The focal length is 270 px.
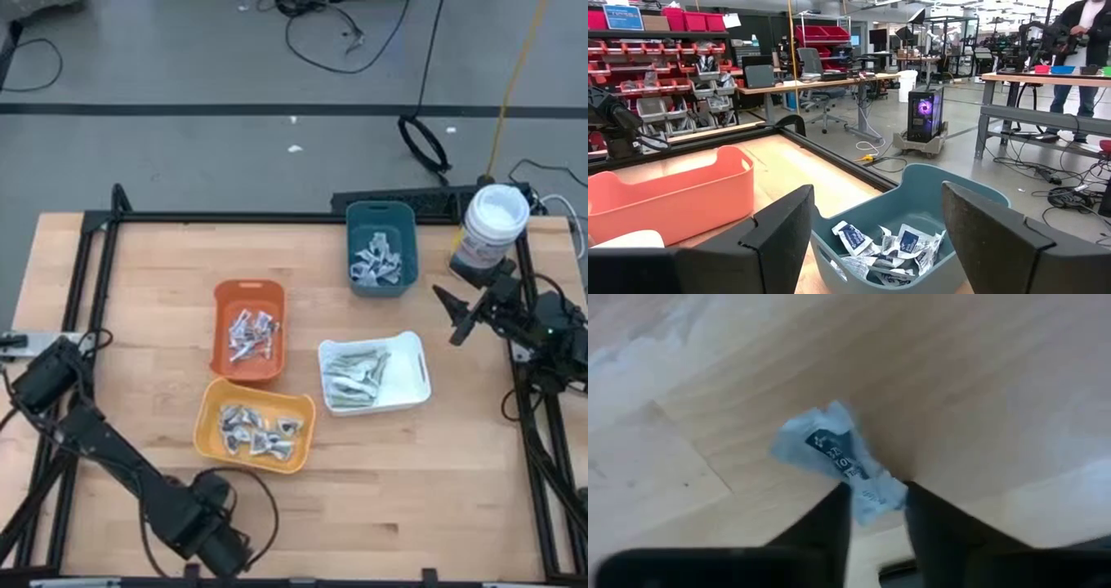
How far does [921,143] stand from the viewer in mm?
2762

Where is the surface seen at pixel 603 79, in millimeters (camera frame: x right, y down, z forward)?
(-1805, -509, 1905)

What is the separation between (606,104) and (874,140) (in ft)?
9.596

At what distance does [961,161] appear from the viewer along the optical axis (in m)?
2.655

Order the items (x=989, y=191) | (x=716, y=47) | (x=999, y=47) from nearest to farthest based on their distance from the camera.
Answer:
(x=989, y=191) → (x=716, y=47) → (x=999, y=47)

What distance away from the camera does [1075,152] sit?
2343 millimetres

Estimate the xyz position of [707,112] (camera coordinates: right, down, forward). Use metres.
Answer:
(-1.236, -0.320, 2.271)

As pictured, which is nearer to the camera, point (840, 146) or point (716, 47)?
point (716, 47)

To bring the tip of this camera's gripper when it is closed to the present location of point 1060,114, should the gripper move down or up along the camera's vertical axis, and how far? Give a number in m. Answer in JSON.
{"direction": "up", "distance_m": 0.274}

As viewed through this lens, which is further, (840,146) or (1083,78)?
(840,146)

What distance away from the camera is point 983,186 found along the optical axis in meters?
0.308

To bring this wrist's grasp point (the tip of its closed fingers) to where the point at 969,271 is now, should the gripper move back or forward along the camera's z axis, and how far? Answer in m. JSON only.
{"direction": "back", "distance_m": 0.025}

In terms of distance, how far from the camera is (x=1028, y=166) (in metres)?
2.474

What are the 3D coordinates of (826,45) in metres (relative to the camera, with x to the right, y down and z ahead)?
(-0.483, -2.102, 5.313)

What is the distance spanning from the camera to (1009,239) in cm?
6.6

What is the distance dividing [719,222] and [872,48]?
5.667 meters

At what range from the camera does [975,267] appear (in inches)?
3.20

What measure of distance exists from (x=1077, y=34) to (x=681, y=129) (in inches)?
134.38

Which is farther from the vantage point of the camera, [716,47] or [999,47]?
[999,47]

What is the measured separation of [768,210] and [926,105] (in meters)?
2.708

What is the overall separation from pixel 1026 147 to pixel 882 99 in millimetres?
3072

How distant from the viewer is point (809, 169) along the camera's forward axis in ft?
1.828

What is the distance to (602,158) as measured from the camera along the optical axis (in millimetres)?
619

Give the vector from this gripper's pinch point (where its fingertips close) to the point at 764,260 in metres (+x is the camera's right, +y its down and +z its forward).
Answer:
(-0.030, 0.007, -0.049)

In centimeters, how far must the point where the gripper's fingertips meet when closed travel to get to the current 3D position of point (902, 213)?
28.8

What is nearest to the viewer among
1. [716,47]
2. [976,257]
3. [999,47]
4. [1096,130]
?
[976,257]

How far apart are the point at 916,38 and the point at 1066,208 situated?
14.725ft
